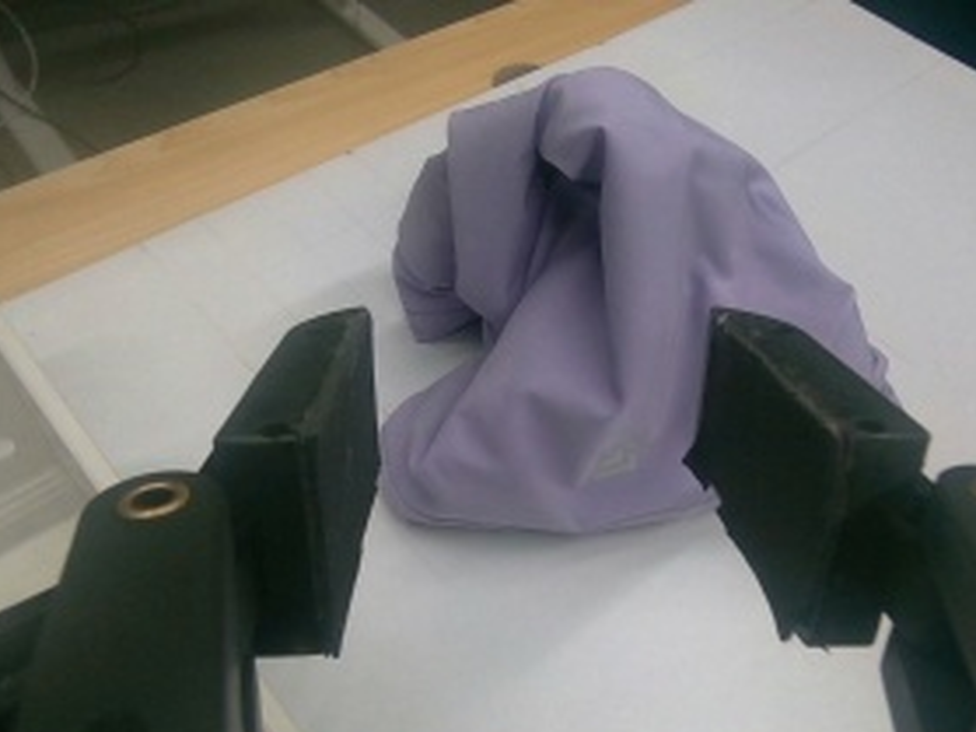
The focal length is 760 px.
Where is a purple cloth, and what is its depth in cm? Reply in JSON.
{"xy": [638, 243], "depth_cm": 22.4}
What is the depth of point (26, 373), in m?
0.212
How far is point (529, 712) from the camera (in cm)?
25.1
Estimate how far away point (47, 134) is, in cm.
139.3
